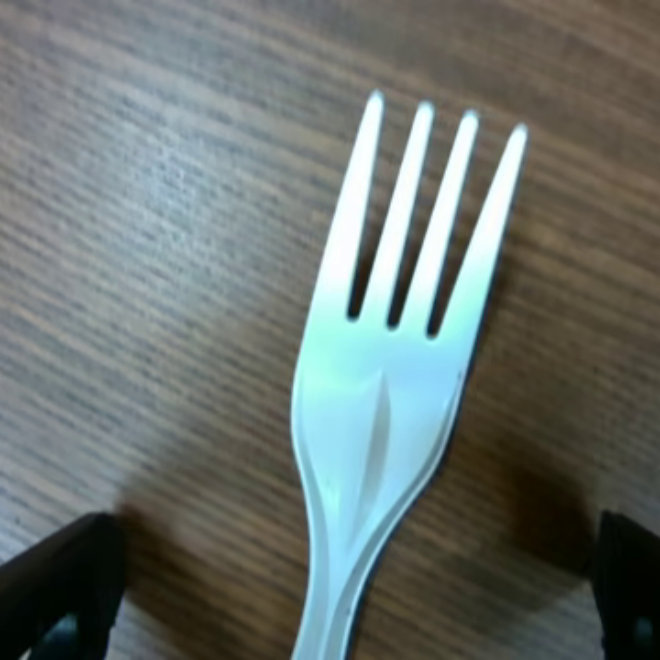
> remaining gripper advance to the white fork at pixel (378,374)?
0.014 m
